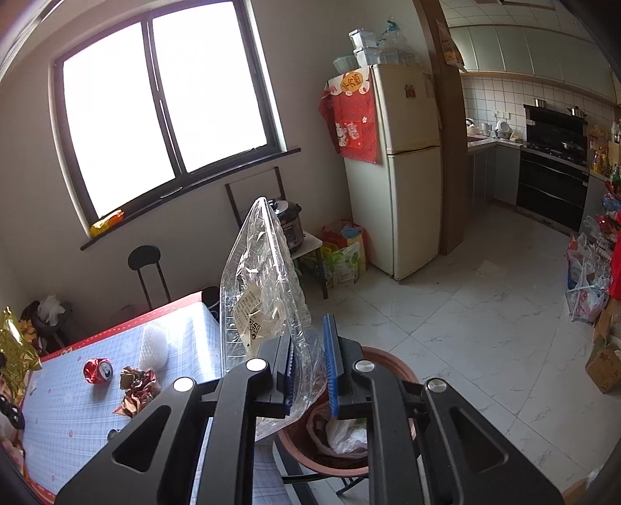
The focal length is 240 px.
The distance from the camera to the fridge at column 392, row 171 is 117 centimetres.
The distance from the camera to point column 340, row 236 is 167 centimetres.
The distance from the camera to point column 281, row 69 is 119 centimetres.
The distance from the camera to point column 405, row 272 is 154 centimetres.
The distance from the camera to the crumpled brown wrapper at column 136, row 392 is 33 centimetres.
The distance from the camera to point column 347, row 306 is 150 centimetres.
